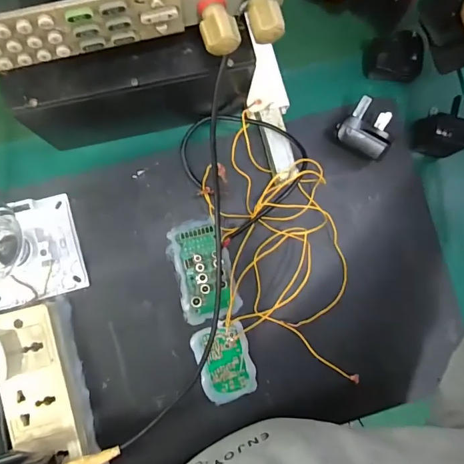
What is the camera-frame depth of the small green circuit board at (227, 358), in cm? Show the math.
Edges: (209, 327), (230, 401)
Physical span across the line of sight: about 7.1 cm
Span in the image = sqrt((230 - 209)^2 + (401 - 327)^2) = 77 px
Focal length: about 400 px
Depth = focal length * physical span / span in the image = 400 * 7.1 / 77 = 36.9 cm
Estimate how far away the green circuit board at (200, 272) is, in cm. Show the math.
Edges: (195, 220), (221, 318)
Physical span across the line of sight: about 9.3 cm
Span in the image = sqrt((221 - 195)^2 + (318 - 220)^2) = 101 px
Depth = focal length * physical span / span in the image = 400 * 9.3 / 101 = 36.8 cm
